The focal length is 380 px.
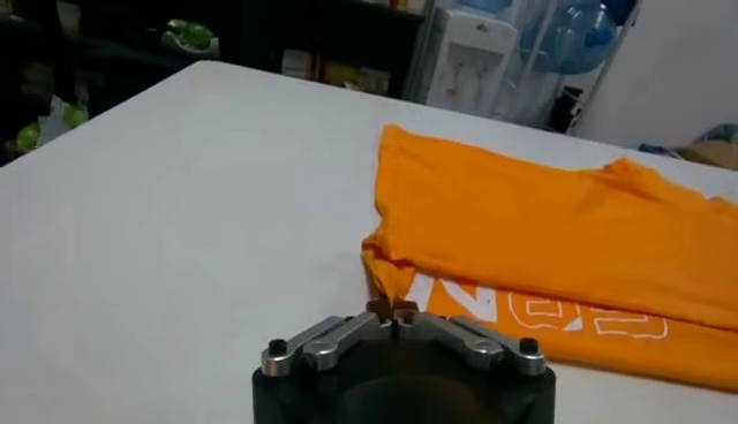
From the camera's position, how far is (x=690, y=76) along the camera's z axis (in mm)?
1981

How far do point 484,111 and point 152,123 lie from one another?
154.3cm

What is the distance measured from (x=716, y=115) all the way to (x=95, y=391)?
288.8cm

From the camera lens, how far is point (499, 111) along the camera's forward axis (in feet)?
6.52

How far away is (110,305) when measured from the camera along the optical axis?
0.20 m

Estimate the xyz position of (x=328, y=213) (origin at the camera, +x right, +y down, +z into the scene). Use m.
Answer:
(-0.037, -0.001, 0.313)

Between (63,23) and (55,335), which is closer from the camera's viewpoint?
(55,335)

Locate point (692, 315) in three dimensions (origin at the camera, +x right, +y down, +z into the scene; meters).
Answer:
(0.249, 0.078, 0.292)

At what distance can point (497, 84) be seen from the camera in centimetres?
162.7

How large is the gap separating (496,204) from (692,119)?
2.46 meters

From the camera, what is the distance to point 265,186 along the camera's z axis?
328 millimetres

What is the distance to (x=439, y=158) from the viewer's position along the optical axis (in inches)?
17.42

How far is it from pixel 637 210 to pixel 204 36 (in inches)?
66.94

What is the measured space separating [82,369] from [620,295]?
0.35 m

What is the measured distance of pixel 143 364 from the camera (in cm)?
17.7

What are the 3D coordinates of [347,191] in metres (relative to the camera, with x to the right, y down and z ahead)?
(-0.023, -0.022, 0.349)

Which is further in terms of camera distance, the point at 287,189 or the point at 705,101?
the point at 705,101

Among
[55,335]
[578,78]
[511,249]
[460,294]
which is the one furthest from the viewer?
[578,78]

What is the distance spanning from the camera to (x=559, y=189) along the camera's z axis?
0.44 m

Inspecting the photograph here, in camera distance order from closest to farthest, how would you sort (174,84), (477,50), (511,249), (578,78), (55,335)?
(55,335)
(511,249)
(174,84)
(477,50)
(578,78)

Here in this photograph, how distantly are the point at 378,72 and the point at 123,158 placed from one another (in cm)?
165.4

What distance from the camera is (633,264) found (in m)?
0.34

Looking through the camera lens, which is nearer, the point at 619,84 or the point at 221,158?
the point at 221,158
